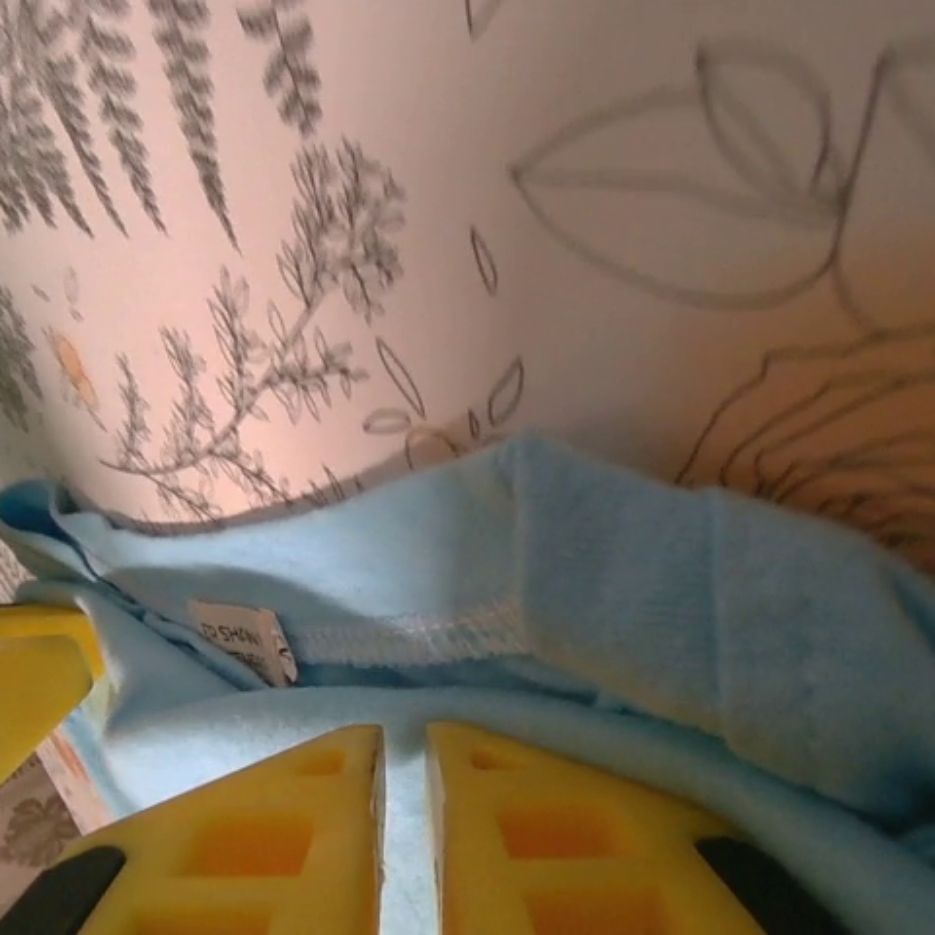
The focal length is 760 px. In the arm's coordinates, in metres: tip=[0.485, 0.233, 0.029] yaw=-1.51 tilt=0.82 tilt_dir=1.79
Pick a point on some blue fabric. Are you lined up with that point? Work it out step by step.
Blue fabric: at (719, 647)
Going straight down, the gripper lands at: (452, 720)
Error right in the image ≈ 0.029 m
Error up in the image ≈ 0.032 m
Image right, in the arm's axes = (cos(yaw), sin(yaw)) = (cos(-1.51), sin(-1.51)) = (0.061, -0.998)
Image up, in the arm's axes = (-sin(yaw), cos(yaw)) = (0.998, 0.061)
Move = error right · image right + error up · image up = 0.029 · (0.061, -0.998) + 0.032 · (0.998, 0.061) = (0.034, -0.027) m
Goal = tip + move = (0.485, 0.233) + (0.034, -0.027) = (0.519, 0.206) m
Length of the move = √(0.034² + (-0.027)²) = 0.043 m
Lined up (within 0.02 m)? 0.043 ≥ 0.02, so no
